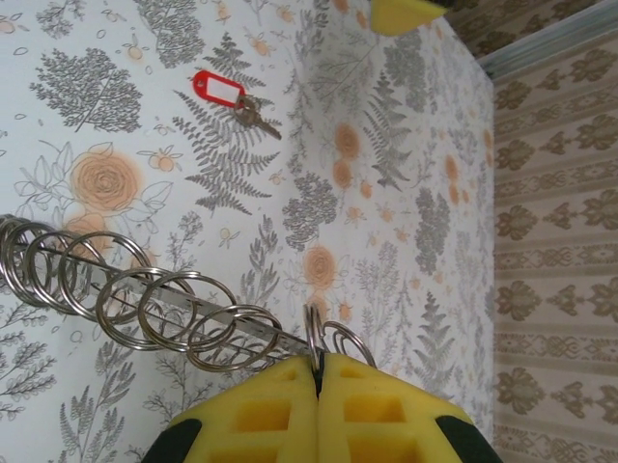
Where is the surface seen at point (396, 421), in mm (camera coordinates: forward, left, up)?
(69, -16, -35)

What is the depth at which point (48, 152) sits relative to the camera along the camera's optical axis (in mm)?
222

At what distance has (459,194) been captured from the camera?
1.915 ft

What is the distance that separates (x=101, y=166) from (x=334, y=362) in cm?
22.2

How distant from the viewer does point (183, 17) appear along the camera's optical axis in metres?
0.297

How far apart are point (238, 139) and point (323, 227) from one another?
0.381 feet

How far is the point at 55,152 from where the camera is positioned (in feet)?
0.735

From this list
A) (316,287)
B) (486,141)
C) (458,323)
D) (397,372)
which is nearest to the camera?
(316,287)

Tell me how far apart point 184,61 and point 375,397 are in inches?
11.70

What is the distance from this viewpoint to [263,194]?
32.6 centimetres

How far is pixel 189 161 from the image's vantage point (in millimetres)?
283

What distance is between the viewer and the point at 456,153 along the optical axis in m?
0.596

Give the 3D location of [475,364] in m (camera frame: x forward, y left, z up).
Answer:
(0.543, -0.238, -0.193)

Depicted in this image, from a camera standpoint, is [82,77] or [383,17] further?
[82,77]

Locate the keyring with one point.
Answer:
(145, 299)

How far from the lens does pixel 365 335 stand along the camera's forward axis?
1.279 feet

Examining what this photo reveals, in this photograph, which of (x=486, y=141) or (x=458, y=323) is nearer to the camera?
(x=458, y=323)

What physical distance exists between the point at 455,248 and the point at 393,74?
0.259 metres
